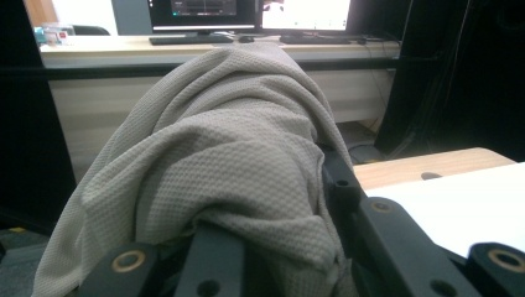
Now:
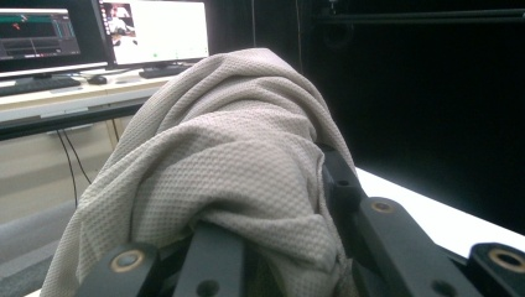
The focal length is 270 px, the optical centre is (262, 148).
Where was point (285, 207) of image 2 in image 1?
moved
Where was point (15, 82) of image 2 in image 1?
[185, 34]
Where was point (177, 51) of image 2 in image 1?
[316, 21]
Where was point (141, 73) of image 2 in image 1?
[280, 39]
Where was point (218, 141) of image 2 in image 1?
moved
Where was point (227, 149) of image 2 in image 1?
moved
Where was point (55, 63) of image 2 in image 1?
[216, 22]
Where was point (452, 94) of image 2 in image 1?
out of view
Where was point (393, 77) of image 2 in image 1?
out of view
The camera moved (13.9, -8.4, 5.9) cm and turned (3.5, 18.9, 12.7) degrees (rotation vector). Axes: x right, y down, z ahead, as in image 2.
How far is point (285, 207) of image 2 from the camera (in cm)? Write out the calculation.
Match in image 1: it moved, so can't triangulate
Depth ≈ 6.5 cm
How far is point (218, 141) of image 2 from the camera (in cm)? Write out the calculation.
Match in image 1: it moved, so can't triangulate
Depth ≈ 7.1 cm
